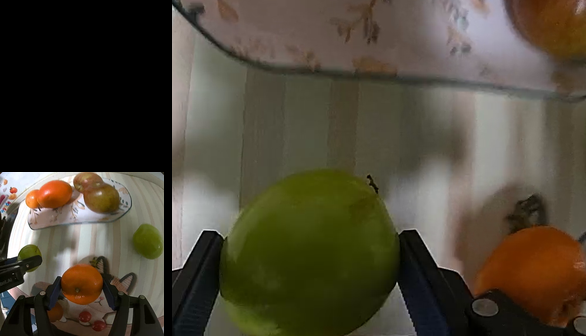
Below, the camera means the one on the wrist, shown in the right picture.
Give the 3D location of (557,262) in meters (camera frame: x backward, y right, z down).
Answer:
(-0.139, 0.079, 0.041)

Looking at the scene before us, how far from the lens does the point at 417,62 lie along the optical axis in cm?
16.0

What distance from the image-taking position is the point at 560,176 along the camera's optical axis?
0.694ft

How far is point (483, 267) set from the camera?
0.17 m

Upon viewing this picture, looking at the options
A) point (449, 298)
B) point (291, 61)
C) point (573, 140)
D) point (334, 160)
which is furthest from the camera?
point (573, 140)

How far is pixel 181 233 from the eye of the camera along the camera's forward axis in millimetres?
146

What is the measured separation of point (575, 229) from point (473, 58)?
0.456ft

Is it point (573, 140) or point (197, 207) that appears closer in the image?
point (197, 207)

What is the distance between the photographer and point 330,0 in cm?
15.7

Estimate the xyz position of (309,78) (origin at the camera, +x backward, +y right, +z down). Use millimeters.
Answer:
(-163, -32, -42)

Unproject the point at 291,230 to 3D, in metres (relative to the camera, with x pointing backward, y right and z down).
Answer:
(-0.095, -0.023, 0.018)

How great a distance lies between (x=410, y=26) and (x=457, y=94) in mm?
44

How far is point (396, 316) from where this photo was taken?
179mm

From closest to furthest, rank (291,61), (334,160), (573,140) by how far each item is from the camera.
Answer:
(291,61)
(334,160)
(573,140)

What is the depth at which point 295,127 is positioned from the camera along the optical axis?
162 mm

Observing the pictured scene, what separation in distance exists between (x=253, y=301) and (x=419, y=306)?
0.05 metres

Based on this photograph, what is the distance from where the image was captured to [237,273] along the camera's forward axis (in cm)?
9.3

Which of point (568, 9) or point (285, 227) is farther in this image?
point (568, 9)

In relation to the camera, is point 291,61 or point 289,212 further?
point 291,61

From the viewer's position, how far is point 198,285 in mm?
82

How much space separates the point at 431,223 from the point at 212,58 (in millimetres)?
136

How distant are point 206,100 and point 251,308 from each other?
101 mm

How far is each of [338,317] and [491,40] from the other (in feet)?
0.52
